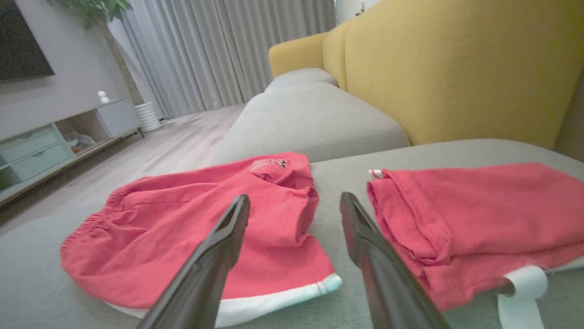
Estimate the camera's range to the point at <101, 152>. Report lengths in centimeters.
Looking through the camera, the point at <101, 152> is about 250.1 cm away.
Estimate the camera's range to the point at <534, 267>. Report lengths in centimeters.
Looking through the camera, the point at <534, 267> is about 13.7 cm away.
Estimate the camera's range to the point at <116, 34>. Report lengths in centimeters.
Looking through the camera, the point at <116, 34> is about 289.5 cm away.
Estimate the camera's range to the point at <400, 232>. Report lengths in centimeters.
Looking through the camera, the point at <400, 232> is about 17.6 cm away.
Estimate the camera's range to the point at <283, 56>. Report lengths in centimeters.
Looking through the camera, the point at <283, 56> is about 256.1 cm away.
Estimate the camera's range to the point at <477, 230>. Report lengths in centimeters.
Looking through the camera, the point at <477, 230> is about 15.9 cm away.
